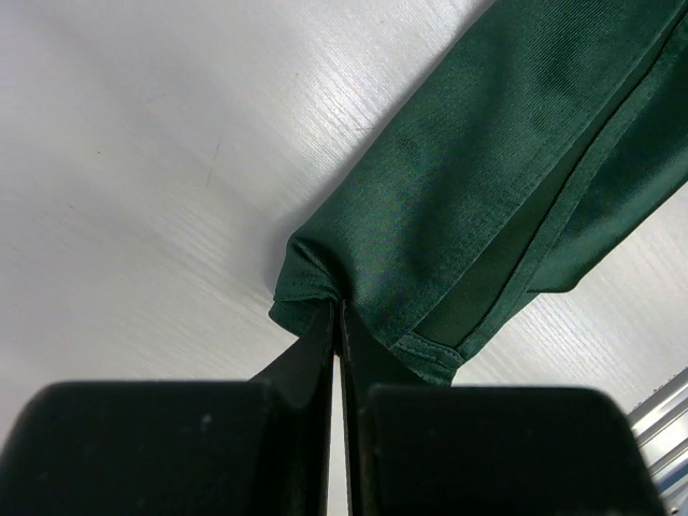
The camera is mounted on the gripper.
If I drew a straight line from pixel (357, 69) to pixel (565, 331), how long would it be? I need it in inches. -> 6.1in
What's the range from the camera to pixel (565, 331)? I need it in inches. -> 8.0in
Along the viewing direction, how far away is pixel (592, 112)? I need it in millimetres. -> 149mm
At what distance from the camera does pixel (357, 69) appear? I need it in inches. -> 5.7in
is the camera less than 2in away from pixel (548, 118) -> no
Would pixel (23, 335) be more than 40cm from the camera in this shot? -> no
